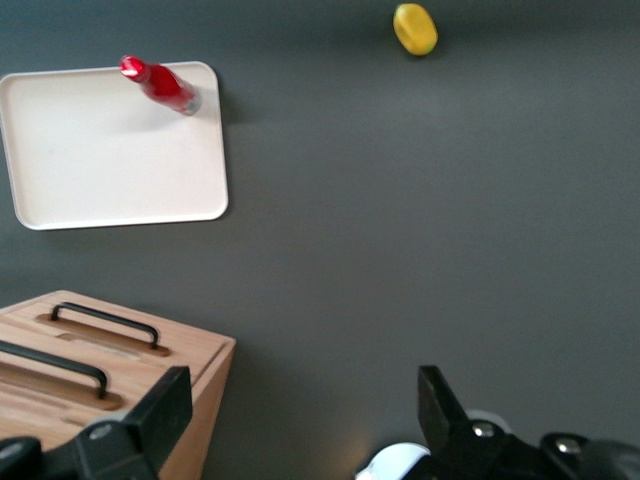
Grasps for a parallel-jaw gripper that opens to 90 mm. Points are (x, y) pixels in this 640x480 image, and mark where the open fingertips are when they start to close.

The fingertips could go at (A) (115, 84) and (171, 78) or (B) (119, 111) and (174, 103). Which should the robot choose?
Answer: A

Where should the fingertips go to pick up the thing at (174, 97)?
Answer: [[129, 97], [165, 62]]

